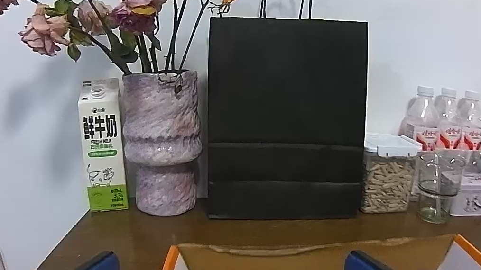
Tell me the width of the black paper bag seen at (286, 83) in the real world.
25.3 cm
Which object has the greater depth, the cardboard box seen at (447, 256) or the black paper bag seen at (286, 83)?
The black paper bag
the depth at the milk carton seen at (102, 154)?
59.1 cm
